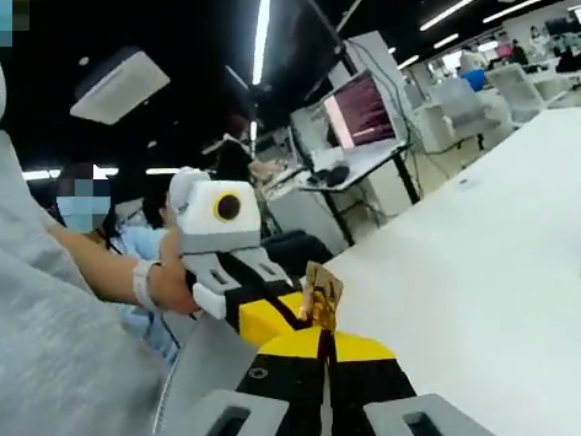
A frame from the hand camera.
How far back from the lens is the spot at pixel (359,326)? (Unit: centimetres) Approximately 33.6 centimetres
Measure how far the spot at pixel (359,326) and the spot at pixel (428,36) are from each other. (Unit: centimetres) Approximately 614.3 centimetres
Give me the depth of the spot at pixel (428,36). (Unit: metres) Approximately 3.996 metres
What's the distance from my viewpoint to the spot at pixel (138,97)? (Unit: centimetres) Approximately 224.4 centimetres
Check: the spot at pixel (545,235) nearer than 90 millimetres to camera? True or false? False
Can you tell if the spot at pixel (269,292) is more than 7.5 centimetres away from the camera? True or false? True
